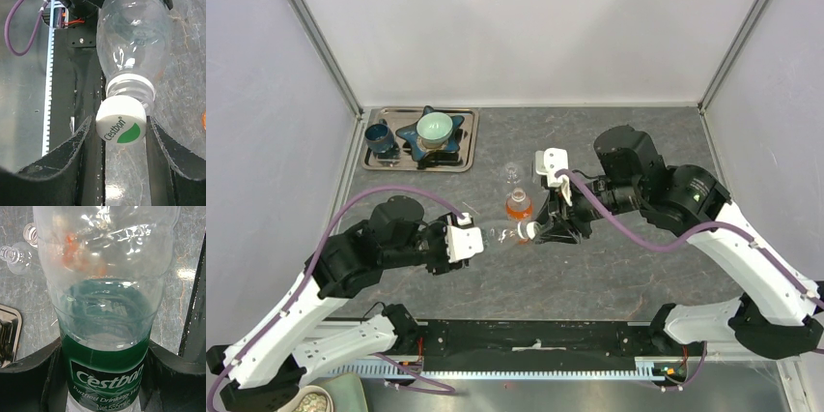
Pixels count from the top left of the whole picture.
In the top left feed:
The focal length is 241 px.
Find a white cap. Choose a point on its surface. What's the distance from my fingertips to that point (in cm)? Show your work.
Where the fingertips would meet: pixel (122, 123), depth ~ 14.9 cm
White cap: pixel (120, 120), depth ~ 13.2 cm
Ahead = object depth - fingertip depth = 13.2 - 14.9 = -1.7 cm
Right of the fingertips ~ -0.1 cm
Down from the fingertips ~ -0.4 cm
Total distance = sqrt(ahead**2 + right**2 + down**2) = sqrt((-1.7)**2 + (-0.1)**2 + (-0.4)**2) = 1.7 cm
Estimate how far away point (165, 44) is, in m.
0.182
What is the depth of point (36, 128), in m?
0.516
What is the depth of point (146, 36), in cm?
17.3
